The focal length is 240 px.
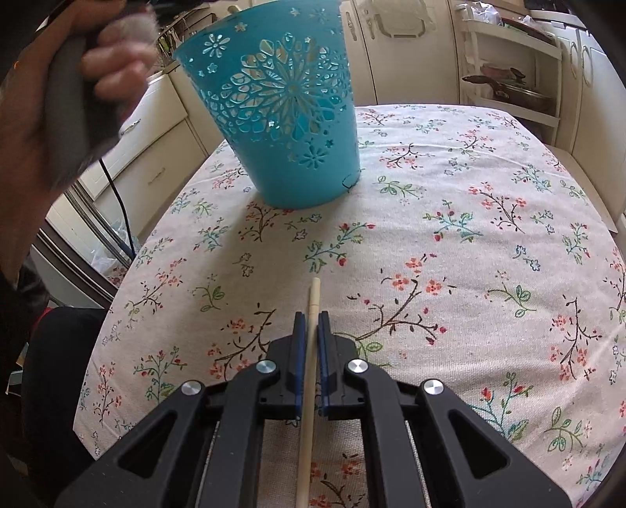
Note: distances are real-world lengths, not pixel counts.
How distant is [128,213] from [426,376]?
134.3 centimetres

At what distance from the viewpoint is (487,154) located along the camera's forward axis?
18.4 cm

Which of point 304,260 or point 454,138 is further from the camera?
point 454,138

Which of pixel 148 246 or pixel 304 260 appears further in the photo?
pixel 148 246

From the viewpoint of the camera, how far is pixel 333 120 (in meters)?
0.145

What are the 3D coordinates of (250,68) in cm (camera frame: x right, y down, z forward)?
(-3.5, -10.9, 10.0)

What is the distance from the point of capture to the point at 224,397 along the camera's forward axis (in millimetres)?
66

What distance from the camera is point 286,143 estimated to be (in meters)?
0.147

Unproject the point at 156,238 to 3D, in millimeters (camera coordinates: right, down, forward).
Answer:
(-183, -28, 237)

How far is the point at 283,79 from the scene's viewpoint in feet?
0.360

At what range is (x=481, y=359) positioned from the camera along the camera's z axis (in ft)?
0.296

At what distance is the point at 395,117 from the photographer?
0.275m

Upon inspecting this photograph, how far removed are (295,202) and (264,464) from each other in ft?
0.607

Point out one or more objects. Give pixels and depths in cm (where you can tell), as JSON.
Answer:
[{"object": "chopstick", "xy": [313, 309]}, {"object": "desk", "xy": [470, 235], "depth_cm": 13.8}, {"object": "bucket", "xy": [282, 117], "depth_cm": 13.1}]

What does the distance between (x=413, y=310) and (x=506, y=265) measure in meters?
0.072

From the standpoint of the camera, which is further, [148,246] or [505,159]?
[148,246]

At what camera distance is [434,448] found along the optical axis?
0.044m

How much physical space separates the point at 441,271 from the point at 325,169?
0.110m
